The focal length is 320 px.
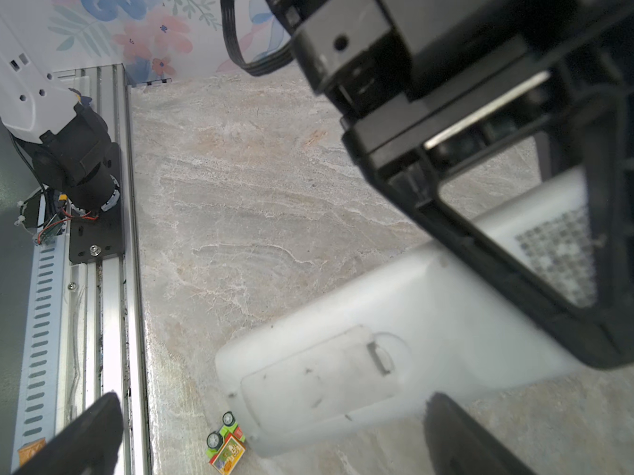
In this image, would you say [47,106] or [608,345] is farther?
[47,106]

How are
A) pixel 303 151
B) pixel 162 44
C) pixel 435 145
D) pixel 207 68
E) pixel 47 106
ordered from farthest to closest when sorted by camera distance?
pixel 207 68, pixel 162 44, pixel 303 151, pixel 47 106, pixel 435 145

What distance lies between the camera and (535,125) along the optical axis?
0.09 m

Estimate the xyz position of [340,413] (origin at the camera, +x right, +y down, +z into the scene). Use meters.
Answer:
(0.007, 0.060, 0.119)

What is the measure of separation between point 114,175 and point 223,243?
207 millimetres

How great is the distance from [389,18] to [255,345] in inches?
4.48

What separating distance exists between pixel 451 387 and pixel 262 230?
376 mm

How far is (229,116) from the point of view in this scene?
559mm

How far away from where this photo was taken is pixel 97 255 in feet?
1.29

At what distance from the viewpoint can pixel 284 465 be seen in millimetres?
333

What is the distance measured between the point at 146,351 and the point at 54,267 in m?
0.17

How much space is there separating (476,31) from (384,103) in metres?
0.02

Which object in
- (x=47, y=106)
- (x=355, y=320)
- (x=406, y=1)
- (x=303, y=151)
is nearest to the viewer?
(x=406, y=1)

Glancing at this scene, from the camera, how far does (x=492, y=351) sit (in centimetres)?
10.5

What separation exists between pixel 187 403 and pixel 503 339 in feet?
1.12

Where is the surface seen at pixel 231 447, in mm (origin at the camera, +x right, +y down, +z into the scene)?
(-86, 194, 309)

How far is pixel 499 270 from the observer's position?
0.09 metres

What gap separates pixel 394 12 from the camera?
6.2 cm

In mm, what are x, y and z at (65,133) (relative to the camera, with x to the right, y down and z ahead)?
(-285, -111, 321)

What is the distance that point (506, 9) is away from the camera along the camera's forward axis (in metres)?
0.07

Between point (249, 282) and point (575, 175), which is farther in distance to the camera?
point (249, 282)

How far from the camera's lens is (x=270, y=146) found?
0.54 metres

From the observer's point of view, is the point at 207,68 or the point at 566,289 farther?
the point at 207,68
